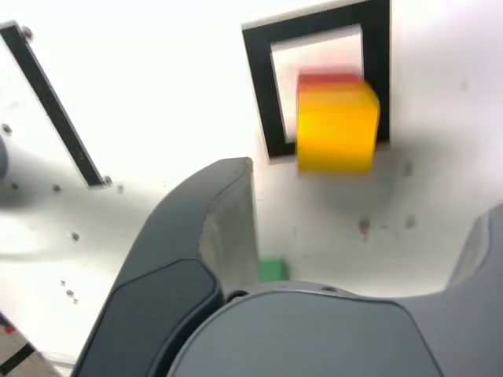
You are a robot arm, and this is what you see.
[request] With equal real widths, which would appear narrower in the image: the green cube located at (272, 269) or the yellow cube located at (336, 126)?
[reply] the green cube
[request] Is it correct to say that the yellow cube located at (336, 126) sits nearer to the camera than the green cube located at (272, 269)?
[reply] yes
